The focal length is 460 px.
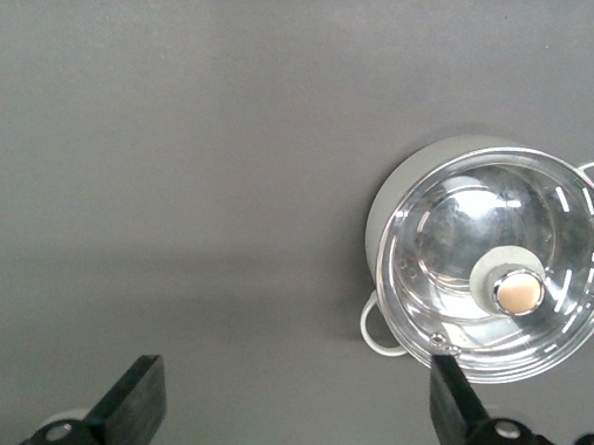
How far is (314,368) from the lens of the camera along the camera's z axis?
628 millimetres

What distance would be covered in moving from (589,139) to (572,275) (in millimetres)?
177

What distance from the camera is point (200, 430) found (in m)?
0.663

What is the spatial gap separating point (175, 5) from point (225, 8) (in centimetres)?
5.9

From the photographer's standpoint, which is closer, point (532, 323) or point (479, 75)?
point (532, 323)

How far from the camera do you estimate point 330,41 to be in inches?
20.60

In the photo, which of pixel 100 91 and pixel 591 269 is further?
pixel 100 91

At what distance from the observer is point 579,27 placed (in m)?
0.499

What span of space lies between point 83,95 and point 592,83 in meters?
0.611

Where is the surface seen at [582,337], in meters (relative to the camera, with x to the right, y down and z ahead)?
(0.286, 0.116, 0.440)

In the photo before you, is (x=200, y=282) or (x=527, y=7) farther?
(x=200, y=282)

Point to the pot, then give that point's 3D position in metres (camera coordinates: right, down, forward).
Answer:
[498,261], at (0.180, 0.035, 0.397)

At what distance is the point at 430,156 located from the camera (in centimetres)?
47.1

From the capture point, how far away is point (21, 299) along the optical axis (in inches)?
24.86

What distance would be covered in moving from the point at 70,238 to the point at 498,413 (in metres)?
0.627

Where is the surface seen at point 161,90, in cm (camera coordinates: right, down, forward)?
(-16.4, -16.0, 55.1)

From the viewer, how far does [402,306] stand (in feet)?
1.530

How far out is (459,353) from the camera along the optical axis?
18.27 inches
